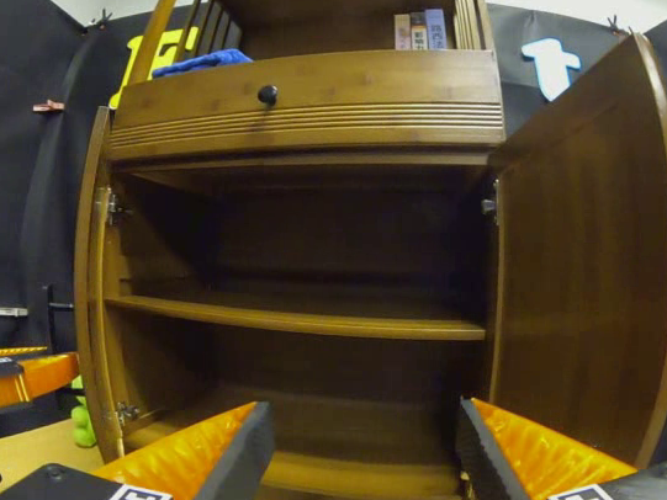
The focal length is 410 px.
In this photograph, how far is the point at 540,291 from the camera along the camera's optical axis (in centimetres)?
27.5

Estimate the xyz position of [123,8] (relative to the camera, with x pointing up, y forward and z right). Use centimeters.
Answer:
(112.4, 119.0, -91.4)

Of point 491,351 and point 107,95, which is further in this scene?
point 107,95

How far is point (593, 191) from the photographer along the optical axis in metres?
0.189

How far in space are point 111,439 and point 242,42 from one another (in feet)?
3.506

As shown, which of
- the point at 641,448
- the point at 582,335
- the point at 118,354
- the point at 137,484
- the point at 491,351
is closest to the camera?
the point at 137,484

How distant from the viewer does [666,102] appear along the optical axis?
11.5 cm

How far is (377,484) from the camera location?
49.6cm

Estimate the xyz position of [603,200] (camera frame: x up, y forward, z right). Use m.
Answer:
(0.030, 0.178, 0.147)

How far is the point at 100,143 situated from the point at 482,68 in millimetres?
552

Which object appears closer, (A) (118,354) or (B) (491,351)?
(B) (491,351)

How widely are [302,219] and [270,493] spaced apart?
613 mm

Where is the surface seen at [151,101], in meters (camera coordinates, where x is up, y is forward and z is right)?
(0.252, 0.523, -0.285)

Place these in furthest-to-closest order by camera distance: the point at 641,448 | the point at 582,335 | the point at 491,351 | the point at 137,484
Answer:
the point at 491,351, the point at 582,335, the point at 641,448, the point at 137,484

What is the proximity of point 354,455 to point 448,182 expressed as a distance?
1.734 feet

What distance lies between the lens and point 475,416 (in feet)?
0.421

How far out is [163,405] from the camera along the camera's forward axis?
66.6 cm

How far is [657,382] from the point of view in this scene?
0.117 meters

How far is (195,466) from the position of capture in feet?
0.321

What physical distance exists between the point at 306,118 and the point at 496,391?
41.5 cm

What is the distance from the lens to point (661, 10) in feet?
2.871

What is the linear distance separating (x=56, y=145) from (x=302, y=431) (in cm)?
115.0

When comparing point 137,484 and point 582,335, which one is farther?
point 582,335
